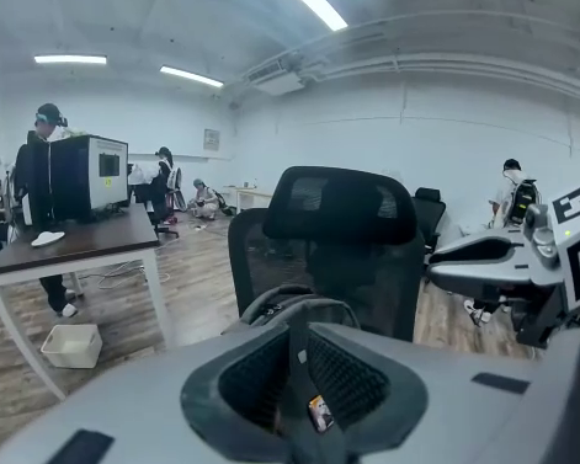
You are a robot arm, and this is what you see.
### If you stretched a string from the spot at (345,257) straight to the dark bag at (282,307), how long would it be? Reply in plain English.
Approximately 20.8cm.

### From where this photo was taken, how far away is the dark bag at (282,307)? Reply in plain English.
It's about 30.2cm away.

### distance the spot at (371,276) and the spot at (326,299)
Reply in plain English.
About 16.4cm, straight-line.

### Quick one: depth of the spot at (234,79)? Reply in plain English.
Roughly 322.7cm from the viewpoint.

